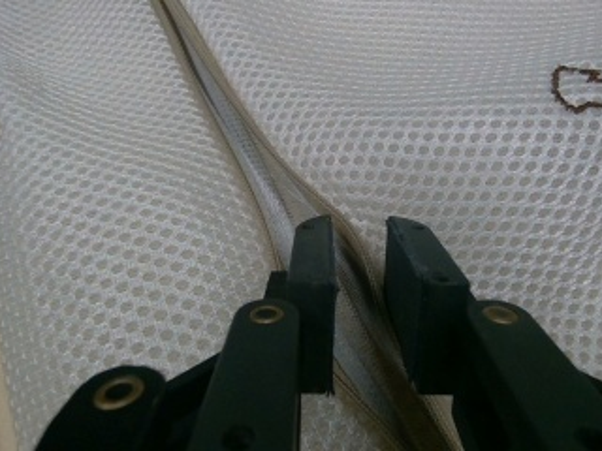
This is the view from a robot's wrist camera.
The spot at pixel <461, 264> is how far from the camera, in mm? 91 mm.
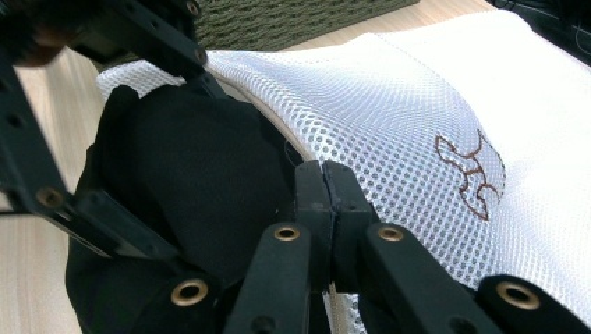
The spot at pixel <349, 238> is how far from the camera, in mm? 81 mm.
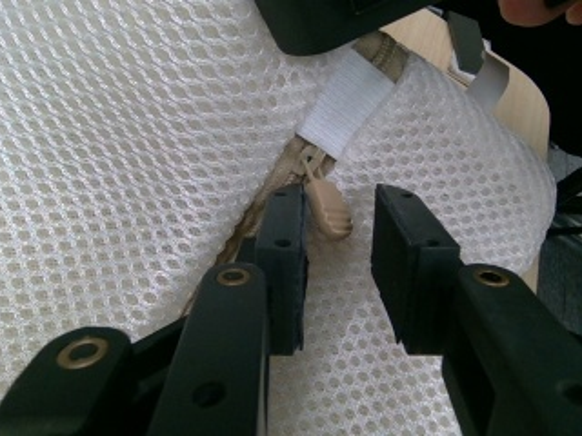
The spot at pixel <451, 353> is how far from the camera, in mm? 72 mm.
